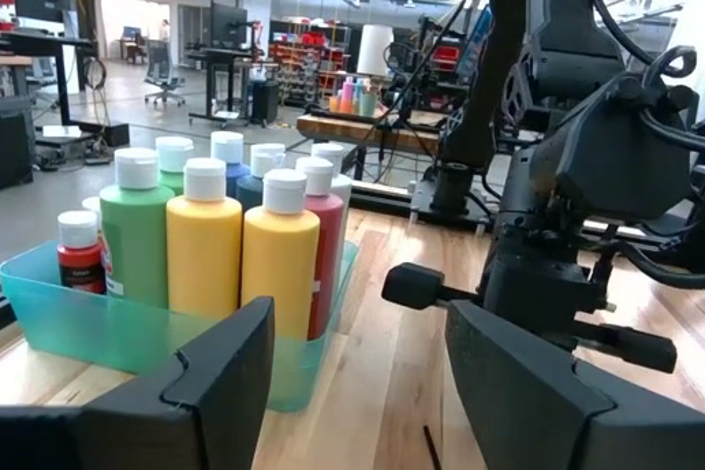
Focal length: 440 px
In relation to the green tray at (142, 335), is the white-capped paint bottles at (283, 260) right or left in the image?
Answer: right
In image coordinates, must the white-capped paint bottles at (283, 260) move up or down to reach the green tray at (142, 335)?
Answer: down
